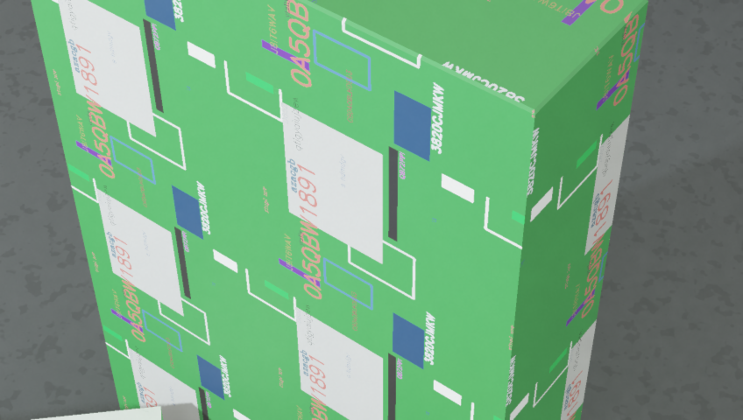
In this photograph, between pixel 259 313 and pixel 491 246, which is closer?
pixel 491 246

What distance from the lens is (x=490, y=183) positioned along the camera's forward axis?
1.247 ft

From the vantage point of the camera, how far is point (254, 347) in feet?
1.695

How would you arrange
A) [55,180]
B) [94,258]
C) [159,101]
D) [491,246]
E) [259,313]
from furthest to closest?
[55,180], [94,258], [259,313], [159,101], [491,246]

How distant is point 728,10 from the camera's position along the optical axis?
849mm

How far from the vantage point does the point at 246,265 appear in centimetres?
48.5

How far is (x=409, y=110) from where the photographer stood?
383 mm

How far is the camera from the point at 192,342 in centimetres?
54.5

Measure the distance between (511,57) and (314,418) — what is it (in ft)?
0.645

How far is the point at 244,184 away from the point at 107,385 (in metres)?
0.245

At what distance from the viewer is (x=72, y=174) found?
524mm

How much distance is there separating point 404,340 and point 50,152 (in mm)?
373

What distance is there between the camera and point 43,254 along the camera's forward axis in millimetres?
725

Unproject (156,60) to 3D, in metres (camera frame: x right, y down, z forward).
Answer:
(-0.064, -0.044, 0.444)

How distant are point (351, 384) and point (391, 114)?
130mm

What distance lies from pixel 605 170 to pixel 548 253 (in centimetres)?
2.9

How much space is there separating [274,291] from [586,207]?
116mm

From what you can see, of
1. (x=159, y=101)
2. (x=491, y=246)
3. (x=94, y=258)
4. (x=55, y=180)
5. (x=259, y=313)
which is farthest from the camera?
(x=55, y=180)

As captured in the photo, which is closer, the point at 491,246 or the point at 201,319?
the point at 491,246

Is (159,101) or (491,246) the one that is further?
(159,101)

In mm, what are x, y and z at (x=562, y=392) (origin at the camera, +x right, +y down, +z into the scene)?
(62, 59, 483)

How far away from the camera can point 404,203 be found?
1.342 ft

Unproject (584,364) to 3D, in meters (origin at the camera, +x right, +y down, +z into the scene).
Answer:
(0.070, 0.051, 0.489)
